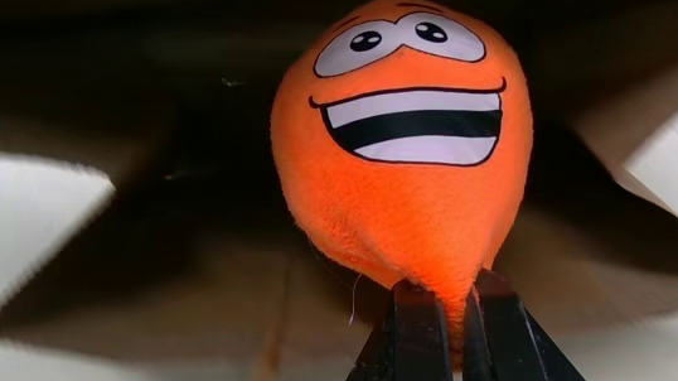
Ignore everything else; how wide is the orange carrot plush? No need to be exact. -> approx. 7 cm
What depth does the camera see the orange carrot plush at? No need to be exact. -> approx. 11 cm
